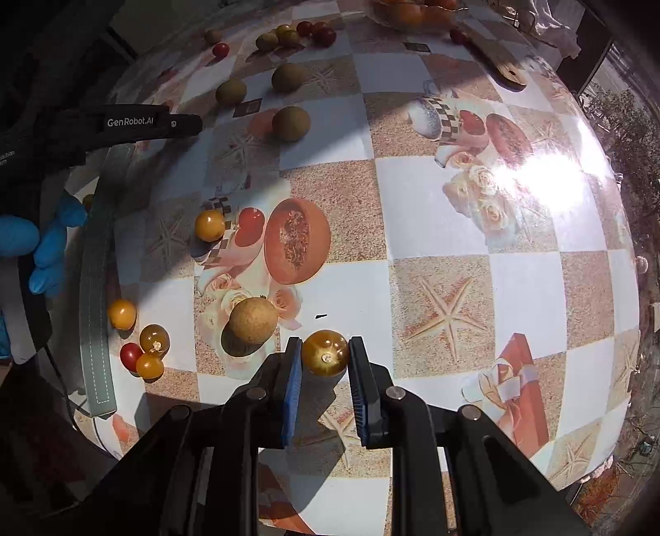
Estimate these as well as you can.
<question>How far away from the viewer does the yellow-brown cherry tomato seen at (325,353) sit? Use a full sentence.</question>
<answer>The distance between the camera and the yellow-brown cherry tomato seen at (325,353) comes out to 10.9 cm.</answer>
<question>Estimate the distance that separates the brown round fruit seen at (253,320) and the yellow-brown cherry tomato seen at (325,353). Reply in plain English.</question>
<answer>Straight-line distance, the brown round fruit seen at (253,320) to the yellow-brown cherry tomato seen at (325,353): 4.0 cm.</answer>
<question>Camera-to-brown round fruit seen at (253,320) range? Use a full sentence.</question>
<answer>In this image, the depth of the brown round fruit seen at (253,320) is roughly 12.2 cm.</answer>
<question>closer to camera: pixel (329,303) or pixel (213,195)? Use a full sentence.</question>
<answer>Looking at pixel (329,303) and pixel (213,195), what sits nearer the lens is pixel (329,303).</answer>
